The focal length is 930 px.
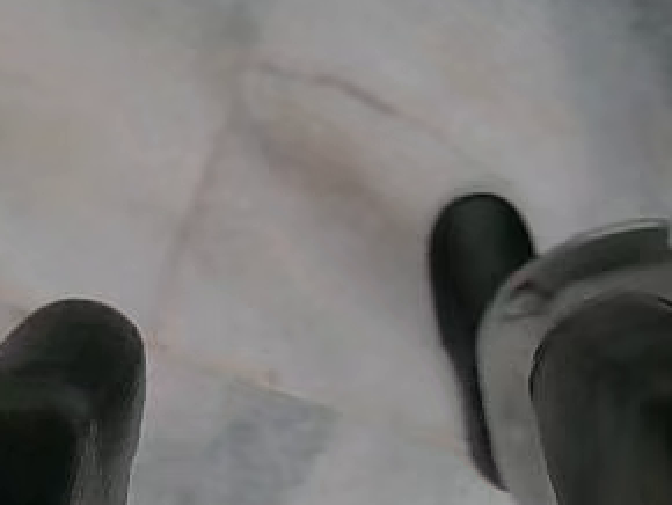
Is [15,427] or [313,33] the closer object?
[15,427]

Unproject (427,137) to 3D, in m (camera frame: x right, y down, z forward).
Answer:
(0.056, -0.072, 0.600)

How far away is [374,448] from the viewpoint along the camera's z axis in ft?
2.013

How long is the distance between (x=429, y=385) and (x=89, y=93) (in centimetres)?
29.2

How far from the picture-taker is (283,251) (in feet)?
1.994

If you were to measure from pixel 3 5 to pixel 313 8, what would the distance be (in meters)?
0.200

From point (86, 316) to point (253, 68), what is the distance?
1.700 ft

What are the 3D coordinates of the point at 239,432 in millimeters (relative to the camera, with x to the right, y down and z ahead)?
(-65, 120, 614)

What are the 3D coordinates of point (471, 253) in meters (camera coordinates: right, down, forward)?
(0.081, 0.001, 0.577)

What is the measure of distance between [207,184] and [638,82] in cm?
27.6

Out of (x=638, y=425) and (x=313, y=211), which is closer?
(x=638, y=425)

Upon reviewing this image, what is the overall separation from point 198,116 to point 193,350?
15.3 centimetres

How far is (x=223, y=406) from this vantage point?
0.617 meters

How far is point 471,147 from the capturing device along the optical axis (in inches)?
23.61

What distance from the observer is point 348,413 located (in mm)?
616

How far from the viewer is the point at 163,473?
2.014 ft

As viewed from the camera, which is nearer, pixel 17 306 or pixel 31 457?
pixel 31 457

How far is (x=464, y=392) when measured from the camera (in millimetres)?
614

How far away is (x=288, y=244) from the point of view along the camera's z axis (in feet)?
1.991

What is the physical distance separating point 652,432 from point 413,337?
53.4 centimetres

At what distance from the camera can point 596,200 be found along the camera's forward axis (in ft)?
1.976
